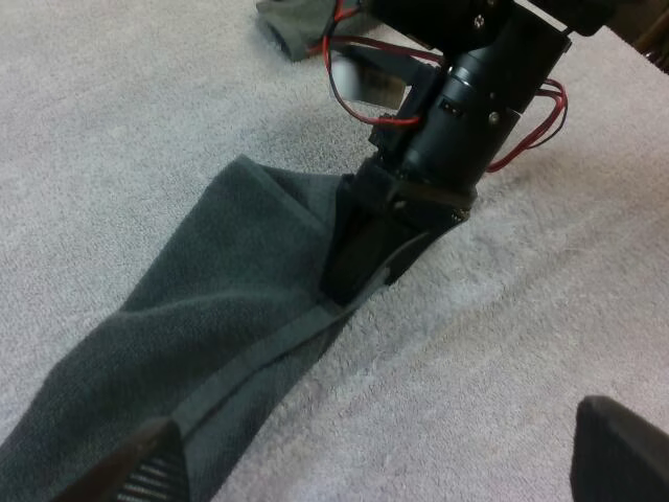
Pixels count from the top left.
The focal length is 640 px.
(1) How far is it from point (122,180) over to point (284,453)? I need it in centimetres. Leave out the unit.
Solution: 20.6
(2) Tell me the distance from the camera to point (550,307). I need it in centimetres. Leave out the unit.
Solution: 43.7
(3) Point (423,83): less than 41 cm from camera? Yes or no?
Solution: Yes.
